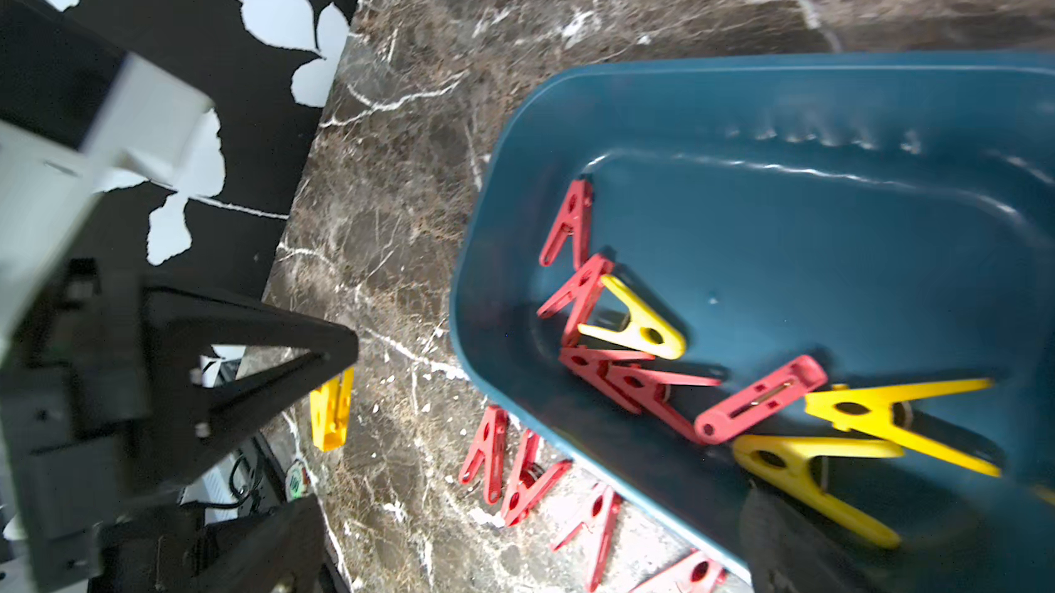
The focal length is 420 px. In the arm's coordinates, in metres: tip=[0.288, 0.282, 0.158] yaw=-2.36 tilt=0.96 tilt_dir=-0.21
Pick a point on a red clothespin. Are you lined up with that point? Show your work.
Red clothespin: at (732, 417)
Where the gripper would land if lowered straight down: (692, 465)
Offset right in the image ~ 0.016 m
Offset up in the image ~ 0.019 m
Image right, in the arm's axes = (cos(yaw), sin(yaw)) = (cos(-2.36), sin(-2.36)) = (-0.710, -0.704)
Image up, in the arm's axes = (-sin(yaw), cos(yaw)) = (0.704, -0.710)
Move = offset right * image right + offset up * image up = 0.016 * (-0.710, -0.704) + 0.019 * (0.704, -0.710) = (0.002, -0.025) m
Goal = tip + move = (0.288, 0.282) + (0.002, -0.025) = (0.290, 0.257) m
Distance to move = sqrt(0.002**2 + (-0.025)**2) = 0.025 m
Lined up (within 0.02 m)? 0.025 >= 0.02, so no
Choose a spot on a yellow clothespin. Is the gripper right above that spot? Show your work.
Yellow clothespin: at (854, 409)
Where the gripper would land if lowered straight down: (692, 465)
Offset right in the image ~ 0.059 m
Offset up in the image ~ 0.022 m
Image right, in the arm's axes = (cos(yaw), sin(yaw)) = (cos(-2.36), sin(-2.36)) = (-0.710, -0.704)
Image up, in the arm's axes = (-sin(yaw), cos(yaw)) = (0.704, -0.710)
Move = offset right * image right + offset up * image up = 0.059 * (-0.710, -0.704) + 0.022 * (0.704, -0.710) = (-0.026, -0.057) m
Goal = tip + move = (0.288, 0.282) + (-0.026, -0.057) = (0.262, 0.225) m
Distance to move = sqrt((-0.026)**2 + (-0.057)**2) = 0.063 m
Lined up (within 0.02 m)? 0.063 >= 0.02, so no
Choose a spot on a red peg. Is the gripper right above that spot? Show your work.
Red peg: at (578, 200)
Where the gripper would land if lowered straight down: (692, 465)
Offset right in the image ~ -0.059 m
Offset up in the image ~ 0.137 m
Image right, in the arm's axes = (cos(yaw), sin(yaw)) = (cos(-2.36), sin(-2.36)) = (-0.710, -0.704)
Image up, in the arm's axes = (-sin(yaw), cos(yaw)) = (0.704, -0.710)
Move = offset right * image right + offset up * image up = -0.059 * (-0.710, -0.704) + 0.137 * (0.704, -0.710) = (0.138, -0.056) m
Goal = tip + move = (0.288, 0.282) + (0.138, -0.056) = (0.426, 0.226) m
Distance to move = sqrt(0.138**2 + (-0.056)**2) = 0.149 m
Lined up (within 0.02 m)? 0.149 >= 0.02, so no
